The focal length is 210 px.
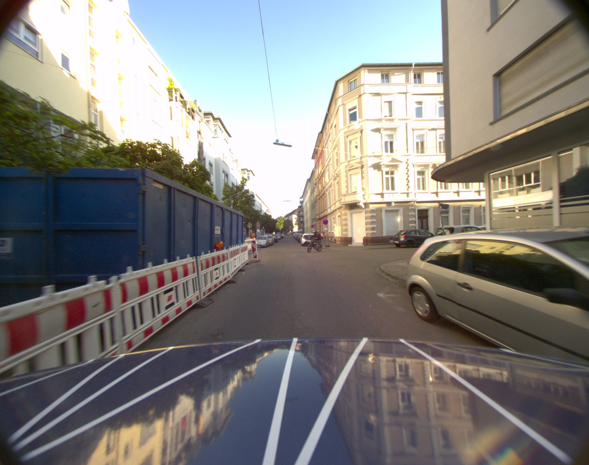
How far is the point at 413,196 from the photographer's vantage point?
64.5 feet

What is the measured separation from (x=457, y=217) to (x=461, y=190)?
2540 mm

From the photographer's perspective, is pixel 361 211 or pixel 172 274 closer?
pixel 172 274

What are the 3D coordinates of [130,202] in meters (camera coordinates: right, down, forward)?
(-2.34, -0.46, 2.93)

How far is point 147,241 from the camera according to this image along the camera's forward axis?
329 centimetres

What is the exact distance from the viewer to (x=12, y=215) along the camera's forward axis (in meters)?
2.90

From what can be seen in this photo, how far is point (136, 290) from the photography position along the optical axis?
2885 millimetres

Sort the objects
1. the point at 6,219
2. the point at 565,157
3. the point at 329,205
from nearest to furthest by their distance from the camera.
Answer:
the point at 6,219, the point at 565,157, the point at 329,205

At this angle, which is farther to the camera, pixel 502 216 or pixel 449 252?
pixel 502 216

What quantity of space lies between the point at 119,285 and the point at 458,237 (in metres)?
12.7

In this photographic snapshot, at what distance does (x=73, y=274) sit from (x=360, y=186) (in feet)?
66.9

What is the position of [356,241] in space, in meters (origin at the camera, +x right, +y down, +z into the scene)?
(6.13, 0.70, 20.86)

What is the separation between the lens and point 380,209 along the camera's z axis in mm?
19567

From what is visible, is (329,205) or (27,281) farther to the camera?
(329,205)

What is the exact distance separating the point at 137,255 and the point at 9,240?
1.66 meters

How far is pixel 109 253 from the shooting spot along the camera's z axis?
2.96 metres

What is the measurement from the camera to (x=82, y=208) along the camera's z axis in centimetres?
294

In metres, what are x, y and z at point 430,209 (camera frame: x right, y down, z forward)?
(13.05, -2.46, 20.00)

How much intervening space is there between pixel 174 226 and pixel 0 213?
211 centimetres

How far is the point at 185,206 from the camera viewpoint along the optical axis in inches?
176

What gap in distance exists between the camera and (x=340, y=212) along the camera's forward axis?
2271cm

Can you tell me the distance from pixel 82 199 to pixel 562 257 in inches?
221

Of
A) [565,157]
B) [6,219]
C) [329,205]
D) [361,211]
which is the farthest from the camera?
[329,205]
